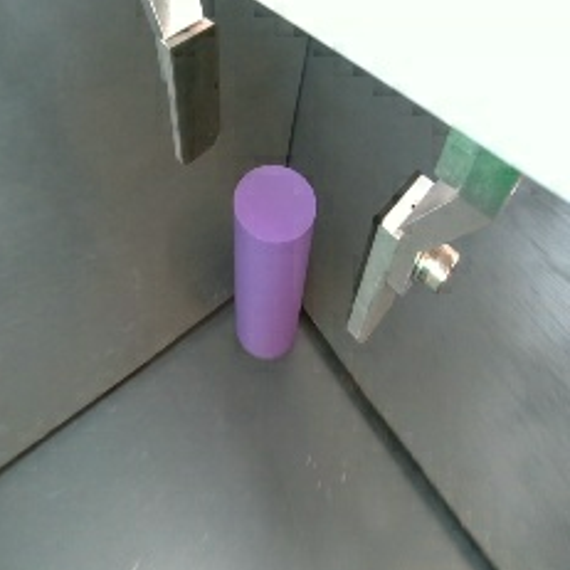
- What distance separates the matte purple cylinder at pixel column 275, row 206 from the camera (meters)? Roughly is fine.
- about 0.23m
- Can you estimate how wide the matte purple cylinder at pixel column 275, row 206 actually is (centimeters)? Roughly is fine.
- about 4cm
